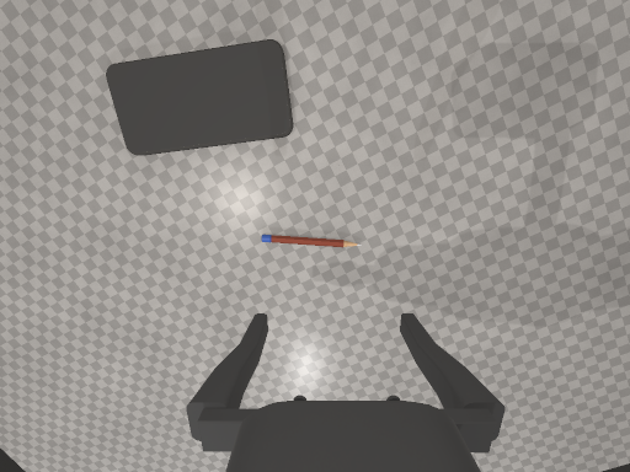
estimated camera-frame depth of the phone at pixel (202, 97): 7.9 in.
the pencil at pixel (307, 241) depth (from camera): 9.0 in.
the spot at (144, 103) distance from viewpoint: 8.0 in.
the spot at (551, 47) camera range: 7.5 in.
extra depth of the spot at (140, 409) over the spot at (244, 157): 3.0 in.
